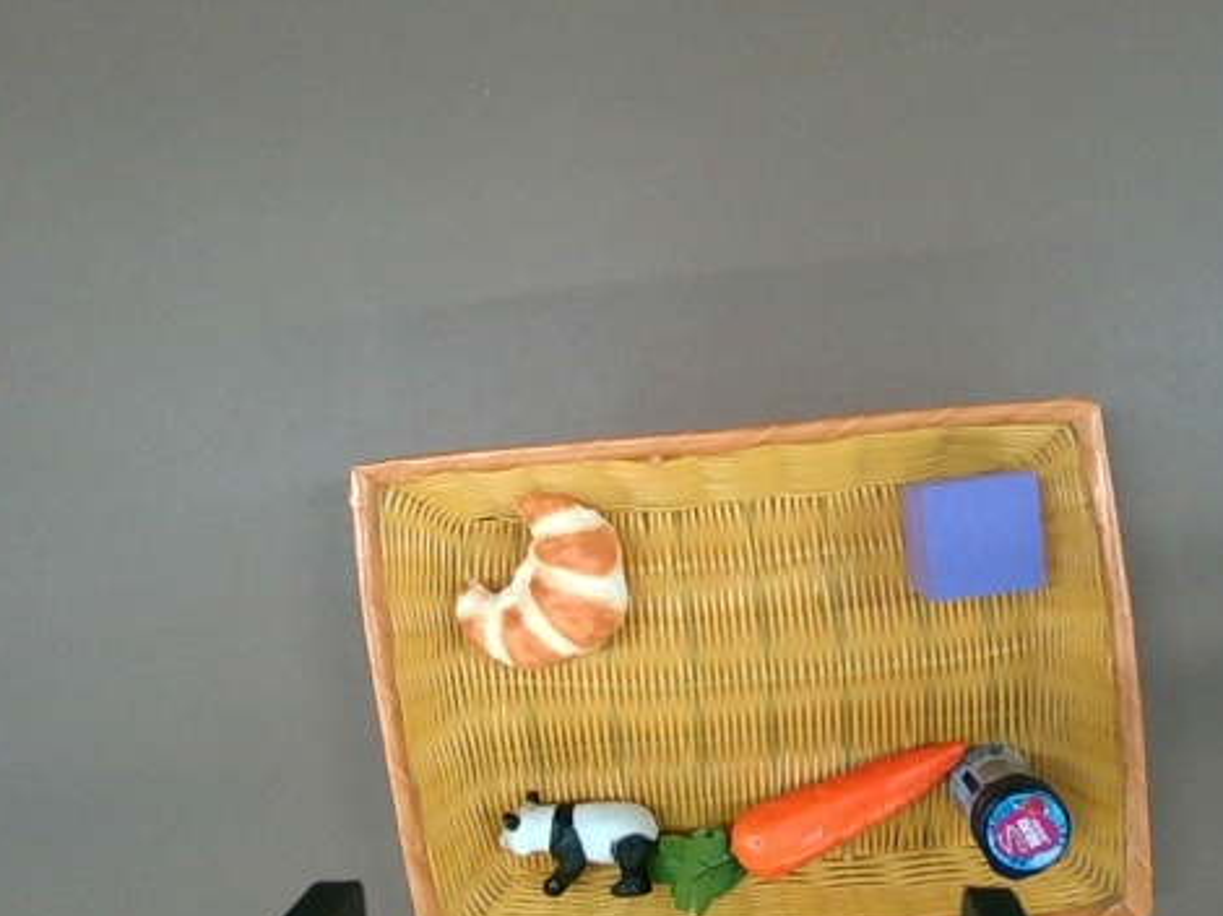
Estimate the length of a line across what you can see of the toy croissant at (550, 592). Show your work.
Real size: about 9.7 cm
Opposite edges: (503, 665), (600, 517)
Apparent size = sqrt((600 - 503)^2 + (665 - 517)^2) = 177 px
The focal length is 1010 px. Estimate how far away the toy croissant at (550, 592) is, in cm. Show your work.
Depth = focal length * real size / apparent size = 1010 * 9.7 / 177 = 55.4 cm
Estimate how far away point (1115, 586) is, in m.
0.520
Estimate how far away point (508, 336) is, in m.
0.586
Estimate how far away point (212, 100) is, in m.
0.580
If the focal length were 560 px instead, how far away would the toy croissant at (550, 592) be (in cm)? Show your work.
Depth = focal length * real size / apparent size = 560 * 9.7 / 177 = 30.7 cm
